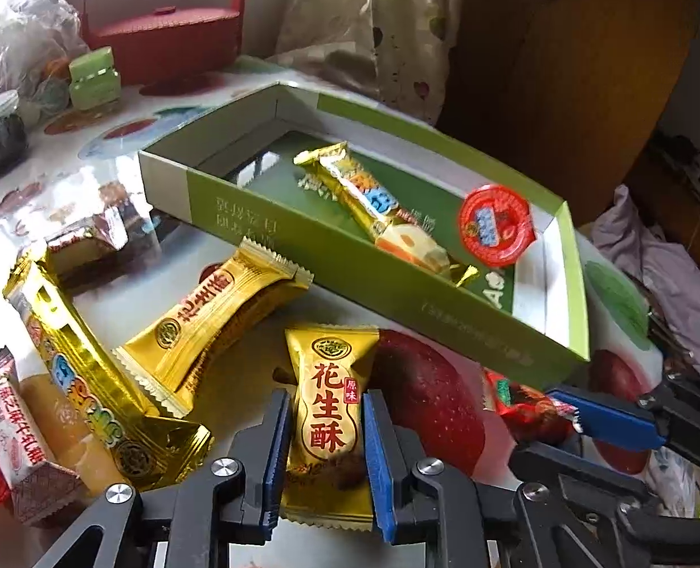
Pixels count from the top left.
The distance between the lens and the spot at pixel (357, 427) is 10.5 cm.
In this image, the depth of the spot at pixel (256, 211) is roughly 14.6 cm.
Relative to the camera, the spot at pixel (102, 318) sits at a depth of 12.6 cm.
